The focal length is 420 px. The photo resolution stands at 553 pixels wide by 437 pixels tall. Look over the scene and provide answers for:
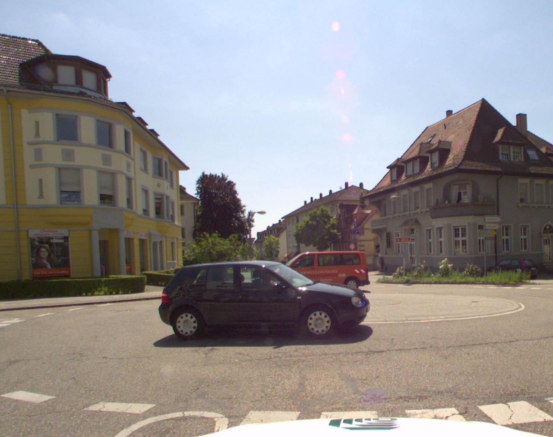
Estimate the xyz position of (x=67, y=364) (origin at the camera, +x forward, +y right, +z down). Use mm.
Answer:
(7104, -3141, 2281)

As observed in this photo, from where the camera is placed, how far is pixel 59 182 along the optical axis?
88.4 ft

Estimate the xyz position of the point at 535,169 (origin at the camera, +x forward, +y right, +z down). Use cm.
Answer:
(3169, 2140, -414)

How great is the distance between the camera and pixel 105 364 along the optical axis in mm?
6950

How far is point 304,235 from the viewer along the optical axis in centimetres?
5520

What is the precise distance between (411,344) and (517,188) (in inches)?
1216

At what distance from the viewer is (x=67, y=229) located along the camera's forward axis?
27.1 meters

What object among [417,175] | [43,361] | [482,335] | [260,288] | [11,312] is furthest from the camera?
[417,175]

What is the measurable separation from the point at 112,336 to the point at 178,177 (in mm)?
38258

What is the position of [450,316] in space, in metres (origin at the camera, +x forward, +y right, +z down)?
(8.98, 4.04, 2.22)

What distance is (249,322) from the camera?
7904 mm

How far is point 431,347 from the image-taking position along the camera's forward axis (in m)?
6.26

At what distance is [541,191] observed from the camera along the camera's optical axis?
32431 millimetres

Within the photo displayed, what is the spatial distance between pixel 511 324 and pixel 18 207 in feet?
87.2

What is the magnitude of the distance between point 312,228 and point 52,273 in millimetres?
33738

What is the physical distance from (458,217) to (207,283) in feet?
84.4

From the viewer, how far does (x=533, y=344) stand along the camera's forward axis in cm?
607

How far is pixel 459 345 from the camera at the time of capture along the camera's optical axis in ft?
20.5

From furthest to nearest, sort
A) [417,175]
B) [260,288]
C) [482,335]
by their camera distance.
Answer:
[417,175]
[260,288]
[482,335]

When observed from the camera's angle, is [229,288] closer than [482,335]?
No

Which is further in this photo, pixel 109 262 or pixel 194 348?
pixel 109 262

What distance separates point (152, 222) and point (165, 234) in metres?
4.01
